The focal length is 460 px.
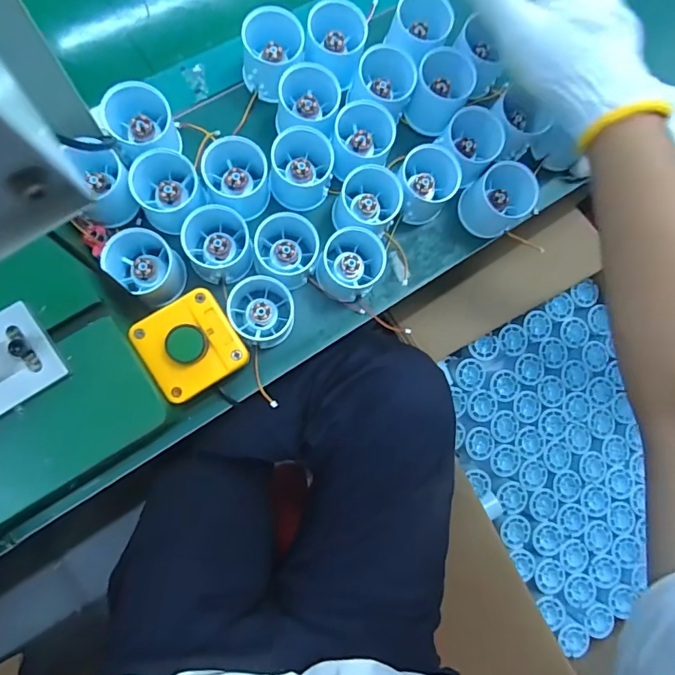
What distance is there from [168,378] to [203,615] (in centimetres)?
31.3

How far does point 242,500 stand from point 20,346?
316 millimetres

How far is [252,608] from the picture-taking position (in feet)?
1.63

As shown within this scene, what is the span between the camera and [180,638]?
0.49 metres

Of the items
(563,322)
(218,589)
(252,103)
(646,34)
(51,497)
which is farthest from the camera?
(563,322)

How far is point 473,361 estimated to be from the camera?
82.2 centimetres

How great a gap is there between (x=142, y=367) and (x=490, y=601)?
0.57 m

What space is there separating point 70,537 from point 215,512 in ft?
2.35

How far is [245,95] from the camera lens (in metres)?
0.43

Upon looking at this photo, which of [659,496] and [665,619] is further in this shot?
[659,496]

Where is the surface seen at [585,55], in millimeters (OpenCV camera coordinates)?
(166, -189, 308)

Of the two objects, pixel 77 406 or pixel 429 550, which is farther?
pixel 429 550

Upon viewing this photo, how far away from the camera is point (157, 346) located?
33.9 cm

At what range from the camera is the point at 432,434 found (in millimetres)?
417

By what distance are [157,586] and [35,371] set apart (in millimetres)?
326

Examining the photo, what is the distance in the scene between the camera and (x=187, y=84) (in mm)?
421

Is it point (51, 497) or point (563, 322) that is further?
point (563, 322)

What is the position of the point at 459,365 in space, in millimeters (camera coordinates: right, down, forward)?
(216, 51, 818)

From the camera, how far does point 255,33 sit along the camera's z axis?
398 mm

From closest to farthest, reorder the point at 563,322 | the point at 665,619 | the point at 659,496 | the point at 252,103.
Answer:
the point at 665,619
the point at 659,496
the point at 252,103
the point at 563,322

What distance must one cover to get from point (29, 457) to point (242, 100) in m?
0.35

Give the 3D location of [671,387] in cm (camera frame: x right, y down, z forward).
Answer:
(22.1, 3.3, 30.4)

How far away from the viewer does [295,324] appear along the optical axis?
0.41 metres
